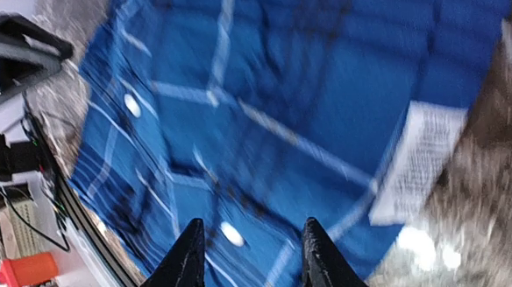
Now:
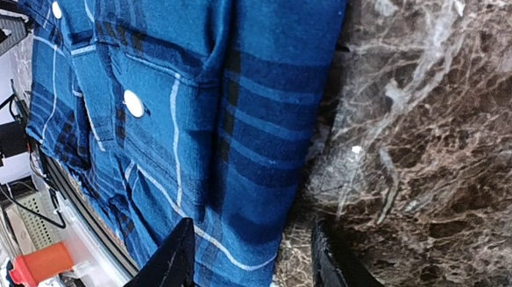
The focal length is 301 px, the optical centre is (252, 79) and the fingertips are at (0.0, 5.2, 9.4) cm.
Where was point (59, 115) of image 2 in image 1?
[111, 183]
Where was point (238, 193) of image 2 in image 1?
out of view
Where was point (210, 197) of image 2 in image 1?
out of view
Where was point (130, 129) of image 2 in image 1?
[221, 245]
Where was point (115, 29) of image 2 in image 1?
[236, 193]
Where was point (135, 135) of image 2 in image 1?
[226, 250]
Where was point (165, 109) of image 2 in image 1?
[268, 253]
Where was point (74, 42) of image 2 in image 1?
[172, 168]
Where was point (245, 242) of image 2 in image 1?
out of view
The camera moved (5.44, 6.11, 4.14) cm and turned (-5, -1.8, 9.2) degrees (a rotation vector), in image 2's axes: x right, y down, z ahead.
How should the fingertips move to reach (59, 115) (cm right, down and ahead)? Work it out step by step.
In image 1: (111, 183)
Lens distortion: too large to triangulate
Estimated depth: about 21.8 cm
Right of the camera: about -16.4 cm
Down from the camera: about 3.1 cm
From the fingertips = (right, down, depth) - fingertips = (-16.4, 3.1, 21.8) - (0.0, 5.2, 9.4) = (-16.4, -2.1, 12.4) cm
Is that point where the fingertips would close? no
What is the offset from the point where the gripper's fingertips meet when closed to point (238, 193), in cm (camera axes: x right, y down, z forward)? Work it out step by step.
In image 1: out of view, so can't triangulate
Estimated depth: about 9.2 cm
Right of the camera: about -0.4 cm
Down from the camera: about 3.7 cm
From the fingertips = (right, down, depth) - fingertips = (-0.4, 3.7, 9.2) - (0.0, 5.2, 9.4) = (-0.4, -1.5, -0.2) cm
Is that point where the fingertips would close? maybe
